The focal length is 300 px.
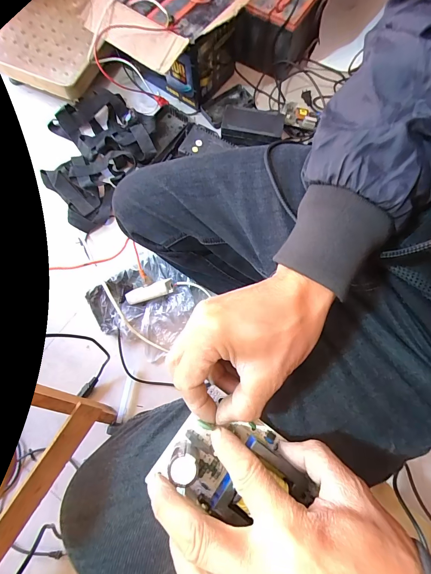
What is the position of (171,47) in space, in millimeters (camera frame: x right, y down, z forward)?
(-104, -566, 721)

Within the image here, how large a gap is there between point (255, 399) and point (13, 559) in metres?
0.794

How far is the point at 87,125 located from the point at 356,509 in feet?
3.238

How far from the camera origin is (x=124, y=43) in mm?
728

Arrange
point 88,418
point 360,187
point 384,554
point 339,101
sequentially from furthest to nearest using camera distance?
point 88,418, point 339,101, point 360,187, point 384,554

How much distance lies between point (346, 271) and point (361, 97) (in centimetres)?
13.1

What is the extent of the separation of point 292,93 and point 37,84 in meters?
0.732

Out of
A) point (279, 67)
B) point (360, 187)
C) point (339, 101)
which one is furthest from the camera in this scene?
point (279, 67)

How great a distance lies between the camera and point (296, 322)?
0.703 feet

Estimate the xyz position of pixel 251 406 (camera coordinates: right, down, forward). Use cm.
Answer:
(2.6, 8.6, 21.9)

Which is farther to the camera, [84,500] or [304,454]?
[84,500]

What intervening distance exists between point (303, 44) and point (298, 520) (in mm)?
1132

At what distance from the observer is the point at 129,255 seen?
0.736 metres

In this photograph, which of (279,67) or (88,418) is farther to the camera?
(279,67)

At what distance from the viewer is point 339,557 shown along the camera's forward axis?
152mm

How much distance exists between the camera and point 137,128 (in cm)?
83.8

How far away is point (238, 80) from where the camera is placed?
35.83 inches

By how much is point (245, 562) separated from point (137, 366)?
59.8cm

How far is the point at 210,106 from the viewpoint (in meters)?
0.897

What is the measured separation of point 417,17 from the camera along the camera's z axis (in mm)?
205

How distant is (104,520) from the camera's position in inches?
9.18

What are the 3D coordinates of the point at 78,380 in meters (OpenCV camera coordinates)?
(-0.325, 0.221, 0.722)

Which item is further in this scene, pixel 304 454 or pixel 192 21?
pixel 192 21
